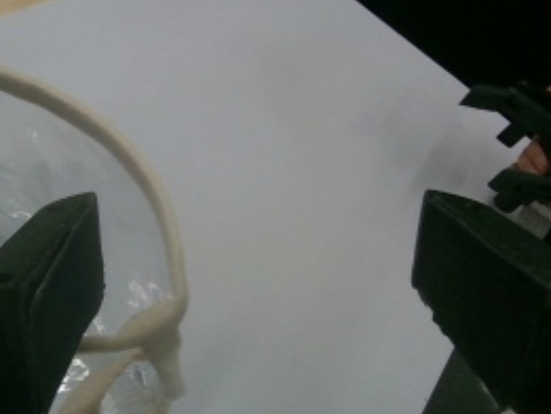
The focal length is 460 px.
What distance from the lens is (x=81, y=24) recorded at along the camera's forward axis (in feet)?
1.391

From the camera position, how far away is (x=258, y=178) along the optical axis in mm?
422

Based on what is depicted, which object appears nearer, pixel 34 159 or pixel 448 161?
pixel 34 159

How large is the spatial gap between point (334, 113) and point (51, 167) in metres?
0.302

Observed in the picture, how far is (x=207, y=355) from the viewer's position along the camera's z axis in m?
0.324

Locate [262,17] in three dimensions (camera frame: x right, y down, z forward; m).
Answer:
(-0.016, -0.226, 0.543)

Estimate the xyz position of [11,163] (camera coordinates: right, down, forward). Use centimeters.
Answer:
(-20.3, -3.3, 32.9)

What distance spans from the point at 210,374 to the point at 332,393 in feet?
0.313

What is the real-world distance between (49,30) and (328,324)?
0.365 metres

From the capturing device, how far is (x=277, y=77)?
0.501m

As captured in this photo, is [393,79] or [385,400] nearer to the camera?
[385,400]

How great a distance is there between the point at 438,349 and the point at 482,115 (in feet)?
1.119

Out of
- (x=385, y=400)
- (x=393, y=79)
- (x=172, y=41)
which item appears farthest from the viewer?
(x=393, y=79)

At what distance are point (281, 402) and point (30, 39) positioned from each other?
376 millimetres

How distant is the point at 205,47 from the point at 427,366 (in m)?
0.369

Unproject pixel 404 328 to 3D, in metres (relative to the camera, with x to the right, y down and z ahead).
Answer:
(0.107, 0.102, 0.409)

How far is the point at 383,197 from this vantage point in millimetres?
475

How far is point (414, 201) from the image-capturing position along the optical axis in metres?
0.492

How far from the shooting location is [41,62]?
0.384m

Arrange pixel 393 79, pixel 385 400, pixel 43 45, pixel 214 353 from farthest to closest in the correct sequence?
pixel 393 79 → pixel 43 45 → pixel 385 400 → pixel 214 353

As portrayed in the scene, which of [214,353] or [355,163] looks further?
[355,163]

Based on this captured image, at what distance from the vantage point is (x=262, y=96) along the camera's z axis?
479mm

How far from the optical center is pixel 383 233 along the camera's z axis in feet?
1.483
